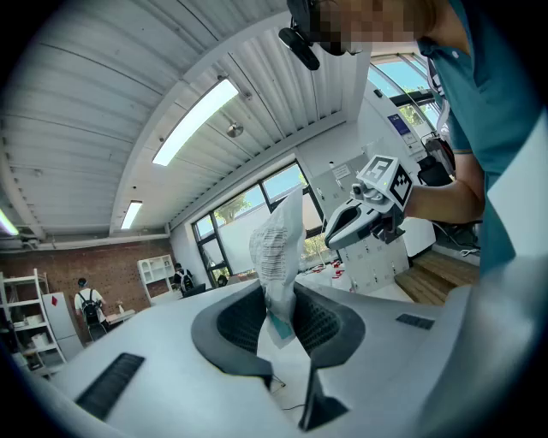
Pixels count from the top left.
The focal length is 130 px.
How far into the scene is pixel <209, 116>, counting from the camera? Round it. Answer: Roughly 43 in
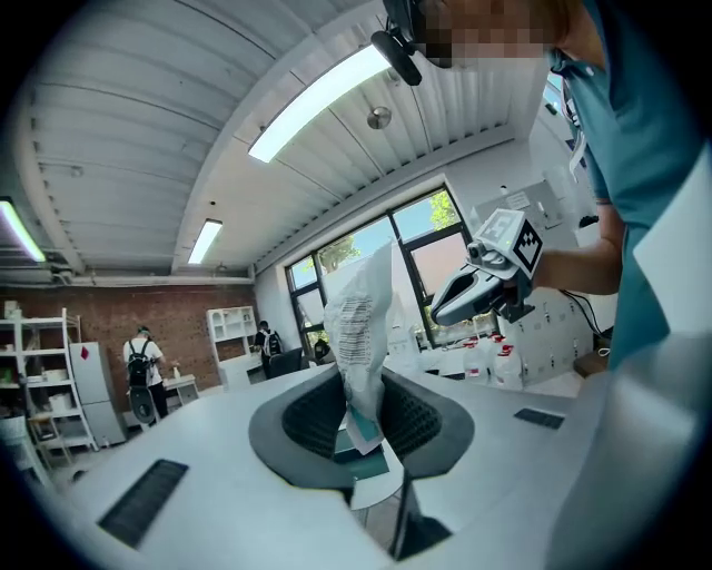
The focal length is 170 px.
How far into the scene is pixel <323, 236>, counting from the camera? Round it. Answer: Roughly 127 in
